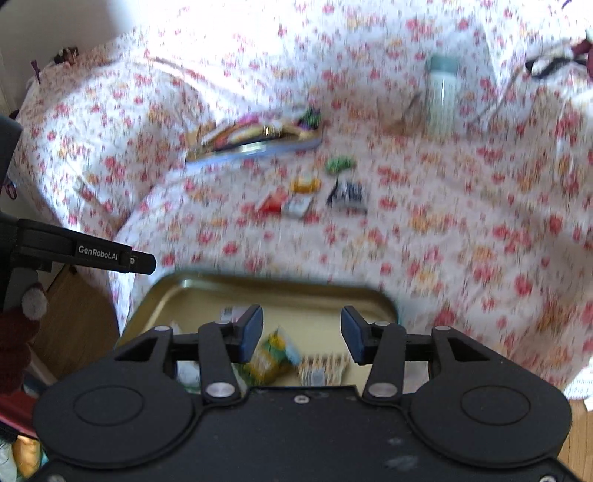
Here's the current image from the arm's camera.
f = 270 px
In the actual world, the striped pack at pixel (322, 367) is how far from the spot at (494, 107) (inches)?
22.1

Tell me how far into the scene the spot at (172, 258) sits, measured from the camera. Give it in inches.
14.7

Tell me whether the striped pack at pixel (322, 367) is closer to the camera than the flowery cloth at pixel (463, 241). Reply YES or NO.
YES

Depth check: is the yellow-green pack at pixel (271, 356) in front of the spot at (72, 258) from the camera's point of view? Reply YES or NO.
NO

which is deeper the gold tray at pixel (374, 300) or the spot at (259, 35)
spot at (259, 35)

